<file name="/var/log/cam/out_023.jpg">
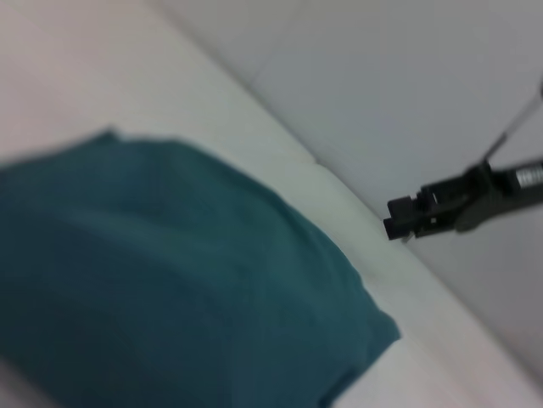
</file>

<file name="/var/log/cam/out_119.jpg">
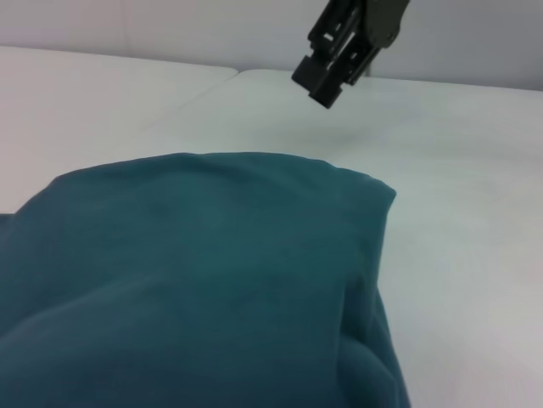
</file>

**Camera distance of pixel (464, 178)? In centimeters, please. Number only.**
41.9

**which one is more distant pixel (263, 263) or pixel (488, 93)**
pixel (488, 93)

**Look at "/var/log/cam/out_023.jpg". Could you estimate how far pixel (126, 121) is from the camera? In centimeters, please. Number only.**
44.8

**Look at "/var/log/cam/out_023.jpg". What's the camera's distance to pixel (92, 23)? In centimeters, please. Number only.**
58.6

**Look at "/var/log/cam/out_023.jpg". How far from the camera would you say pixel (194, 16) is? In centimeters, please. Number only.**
93.2

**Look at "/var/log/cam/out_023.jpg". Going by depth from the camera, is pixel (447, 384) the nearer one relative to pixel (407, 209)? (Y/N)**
N

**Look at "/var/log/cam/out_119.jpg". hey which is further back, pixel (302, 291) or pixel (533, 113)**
pixel (533, 113)

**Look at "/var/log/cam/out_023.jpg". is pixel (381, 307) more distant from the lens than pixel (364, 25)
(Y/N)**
N

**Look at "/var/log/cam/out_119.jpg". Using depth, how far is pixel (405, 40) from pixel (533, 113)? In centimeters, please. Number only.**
17.8

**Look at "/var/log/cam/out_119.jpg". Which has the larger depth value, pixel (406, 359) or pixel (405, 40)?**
pixel (405, 40)

